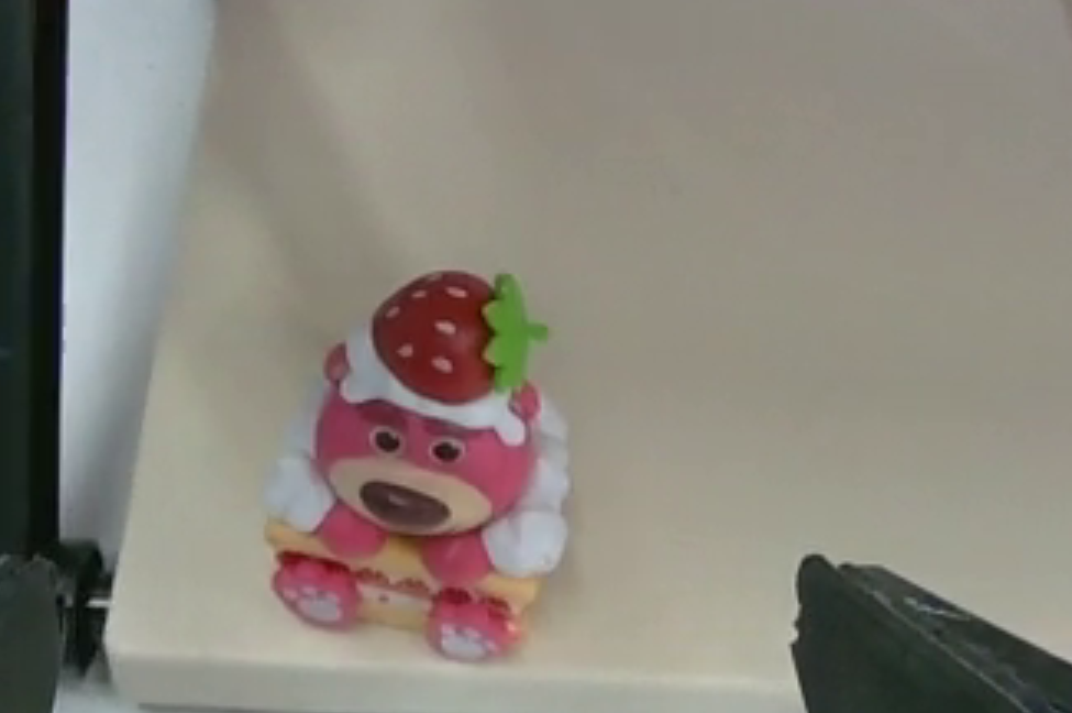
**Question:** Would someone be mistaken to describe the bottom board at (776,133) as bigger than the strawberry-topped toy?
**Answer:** No

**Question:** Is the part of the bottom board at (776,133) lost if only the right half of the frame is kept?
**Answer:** No

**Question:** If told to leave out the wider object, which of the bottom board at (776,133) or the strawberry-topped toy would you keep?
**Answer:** The strawberry-topped toy

